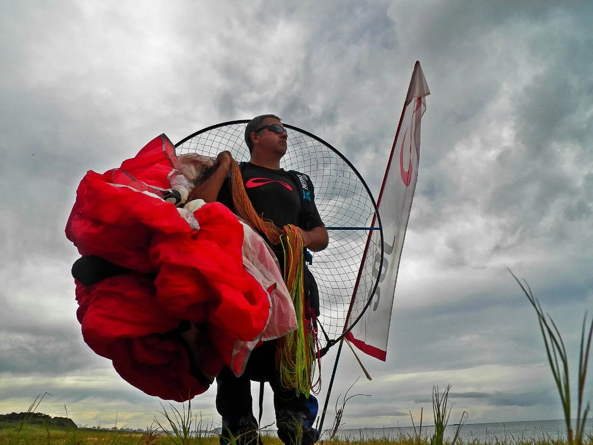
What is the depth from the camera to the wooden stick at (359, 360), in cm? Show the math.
Opposite edges: (345, 338), (370, 380)
Physical span parallel to the image plane ≈ 42.4 cm
Apparent span = √((370 − 345)² + (380 − 338)²) = 49 px
Focal length ≈ 460 px
Depth = focal length × physical span ÷ apparent span = 460 × 42.4 ÷ 49 = 398.0 cm
